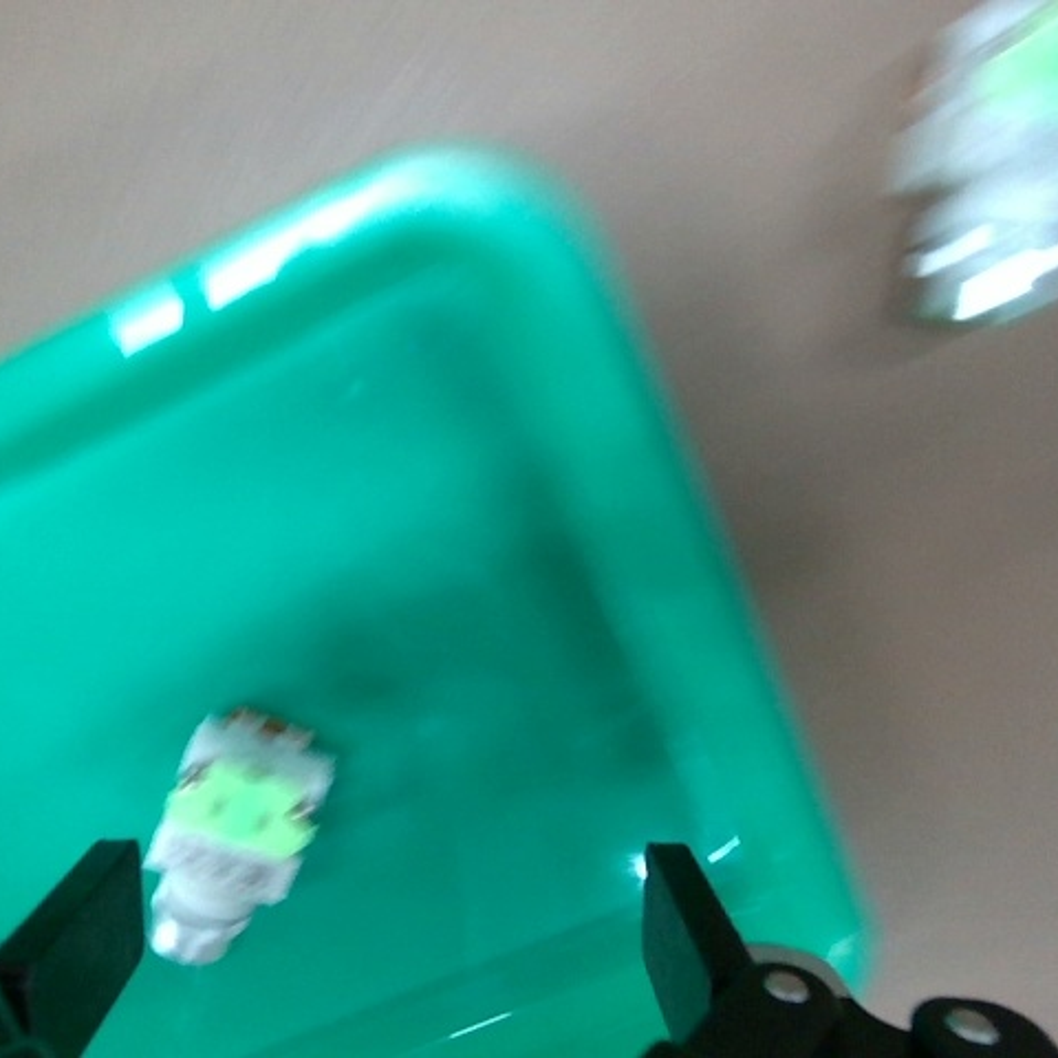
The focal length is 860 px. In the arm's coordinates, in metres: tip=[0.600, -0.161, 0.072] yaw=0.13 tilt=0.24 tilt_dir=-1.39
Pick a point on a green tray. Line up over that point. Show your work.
Green tray: at (358, 479)
Going straight down, the gripper lands at: (408, 672)
Offset right in the picture ≈ -0.011 m
Offset up in the picture ≈ 0.056 m
Picture right, in the arm's axes = (cos(yaw), sin(yaw)) = (cos(0.13), sin(0.13)) = (0.992, 0.130)
Picture up, in the arm's axes = (-sin(yaw), cos(yaw)) = (-0.130, 0.992)
Move = offset right * picture right + offset up * picture up = -0.011 * (0.992, 0.130) + 0.056 * (-0.130, 0.992) = (-0.018, 0.054) m
Goal = tip + move = (0.600, -0.161) + (-0.018, 0.054) = (0.582, -0.107) m
Length of the move = sqrt((-0.018)^2 + 0.054^2) = 0.057 m
Lined up before moving (within 0.02 m)? 0.057 >= 0.02, so no
